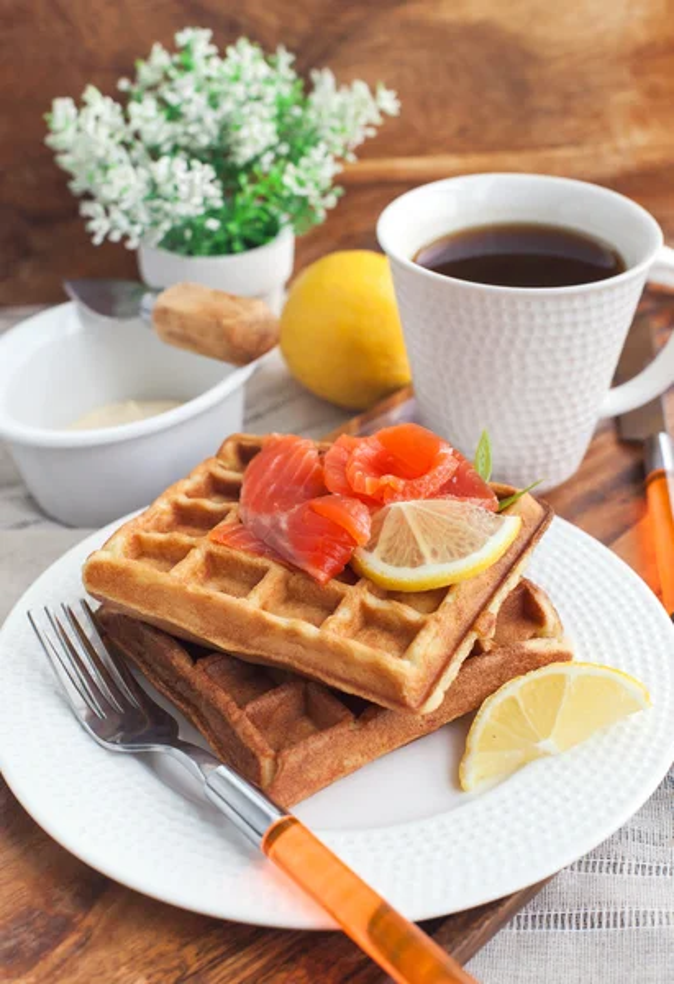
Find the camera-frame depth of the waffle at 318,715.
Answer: 47.3 cm
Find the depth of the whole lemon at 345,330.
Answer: 62.9 cm
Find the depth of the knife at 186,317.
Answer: 60.0 cm
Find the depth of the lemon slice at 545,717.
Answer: 47.1 cm
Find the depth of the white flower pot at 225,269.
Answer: 66.1 cm
